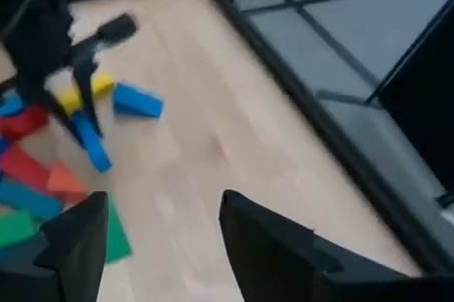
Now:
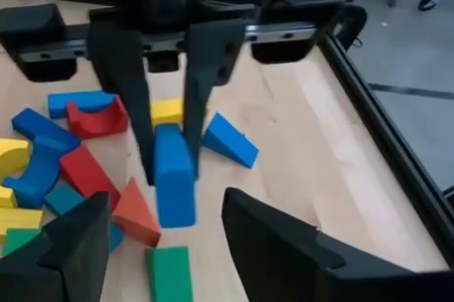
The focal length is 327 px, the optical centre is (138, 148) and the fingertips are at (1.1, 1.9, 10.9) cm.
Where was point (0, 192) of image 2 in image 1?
out of view
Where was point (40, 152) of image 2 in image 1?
out of view
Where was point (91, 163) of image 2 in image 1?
[24, 157]
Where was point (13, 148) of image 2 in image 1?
out of view
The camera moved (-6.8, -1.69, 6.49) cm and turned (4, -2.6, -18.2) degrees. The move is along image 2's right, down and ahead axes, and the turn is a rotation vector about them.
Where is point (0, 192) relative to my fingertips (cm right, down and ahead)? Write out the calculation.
In image 1: out of view, so can't triangulate
Depth ≈ 25.6 cm
Right of the camera = (x − centre x) × depth / focal length = (0 − 138) × 25.6 / 327 = -10.8 cm
Down from the camera = (y − centre y) × depth / focal length = (192 − 148) × 25.6 / 327 = 3.4 cm
Offset = (right, down, depth) − fingertips = (-10.8, 3.4, 25.6) − (1.1, 1.9, 10.9) = (-11.9, 1.5, 14.7) cm
Between the fingers? no
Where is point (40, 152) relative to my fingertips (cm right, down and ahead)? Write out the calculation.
In image 1: out of view, so can't triangulate
Depth ≈ 29.6 cm
Right of the camera = (x − centre x) × depth / focal length = (40 − 138) × 29.6 / 327 = -8.9 cm
Down from the camera = (y − centre y) × depth / focal length = (152 − 148) × 29.6 / 327 = 0.4 cm
Offset = (right, down, depth) − fingertips = (-8.9, 0.4, 29.6) − (1.1, 1.9, 10.9) = (-10.0, -1.5, 18.7) cm
Between the fingers? no
